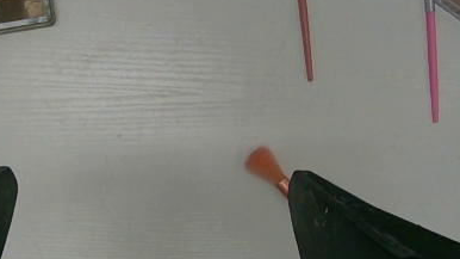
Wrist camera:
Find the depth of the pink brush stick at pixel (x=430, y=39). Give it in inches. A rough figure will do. 14in
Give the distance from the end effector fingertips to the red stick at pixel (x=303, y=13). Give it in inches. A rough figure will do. 10in
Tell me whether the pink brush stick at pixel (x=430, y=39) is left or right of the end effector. Right
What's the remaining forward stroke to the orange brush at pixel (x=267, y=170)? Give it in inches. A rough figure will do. 4in
